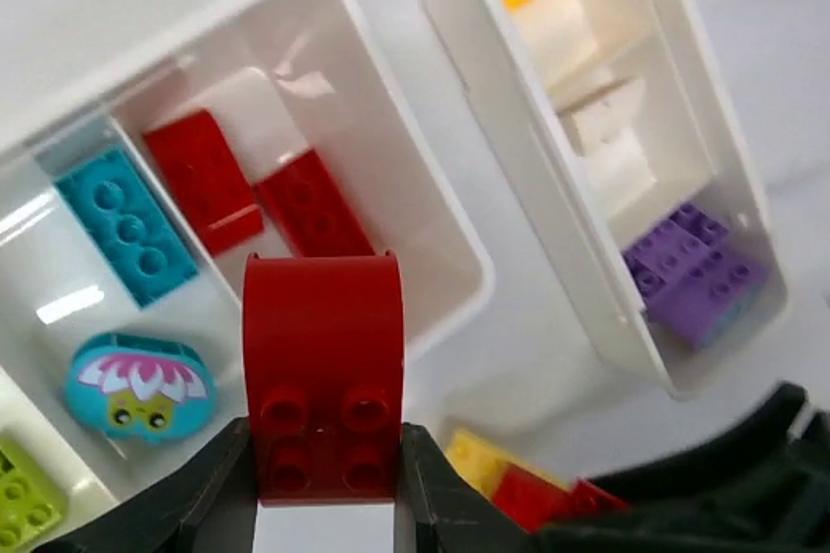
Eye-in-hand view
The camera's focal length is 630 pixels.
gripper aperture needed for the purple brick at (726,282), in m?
0.06 metres

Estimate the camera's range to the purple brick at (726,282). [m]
0.34 metres

